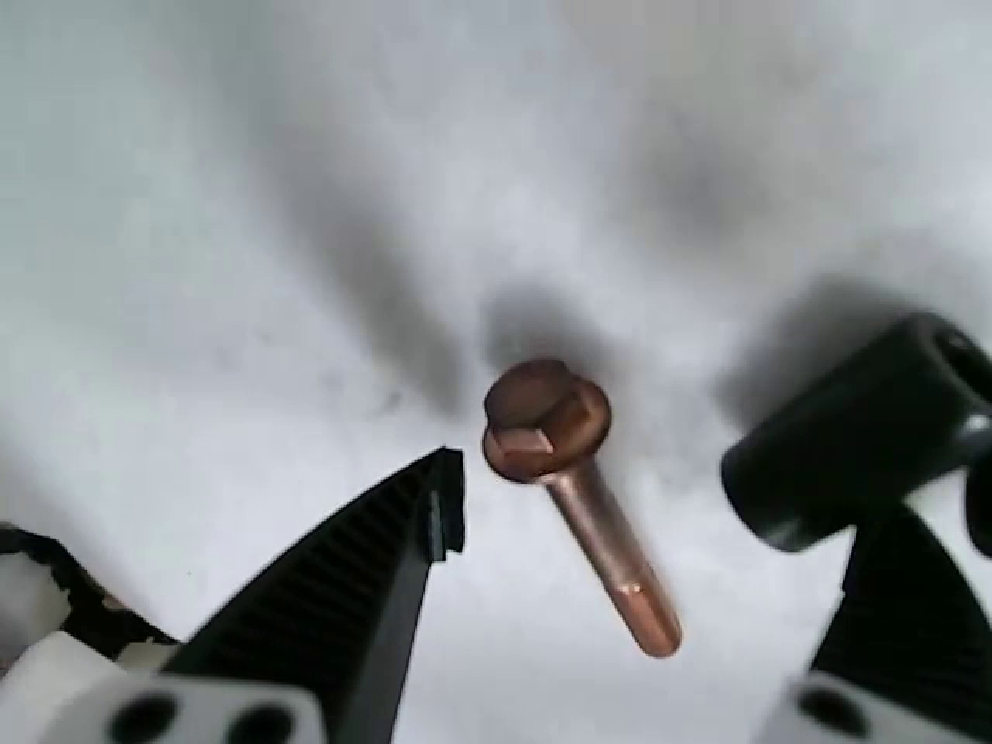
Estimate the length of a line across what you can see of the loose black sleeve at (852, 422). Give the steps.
Physical size ≈ 1.8 cm
Edges: (819, 377), (906, 494)
Size in pixels = √((906 - 819)² + (494 - 377)²) = 146 px
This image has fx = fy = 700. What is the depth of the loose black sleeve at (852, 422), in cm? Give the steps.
Distance = focal length × physical size / size in pixels = 700 × 1.8 / 146 = 8.6 cm
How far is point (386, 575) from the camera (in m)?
0.098
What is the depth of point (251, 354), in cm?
12.9
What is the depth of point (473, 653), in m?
0.172
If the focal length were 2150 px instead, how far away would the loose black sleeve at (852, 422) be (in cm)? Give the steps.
Distance = focal length × physical size / size in pixels = 2150 × 1.8 / 146 = 26.5 cm
